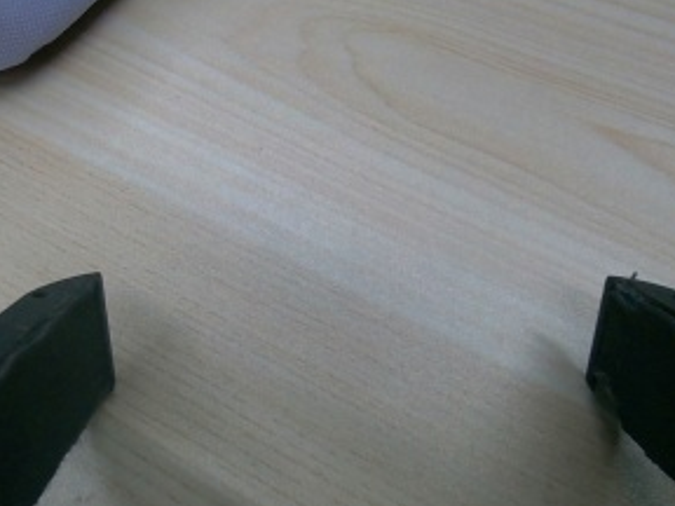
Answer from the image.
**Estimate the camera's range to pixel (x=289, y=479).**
0.089m

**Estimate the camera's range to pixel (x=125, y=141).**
0.122m

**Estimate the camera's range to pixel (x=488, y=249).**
0.114m

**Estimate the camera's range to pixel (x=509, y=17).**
0.151m

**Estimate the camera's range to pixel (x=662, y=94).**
0.139m

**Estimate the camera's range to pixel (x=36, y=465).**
0.061m

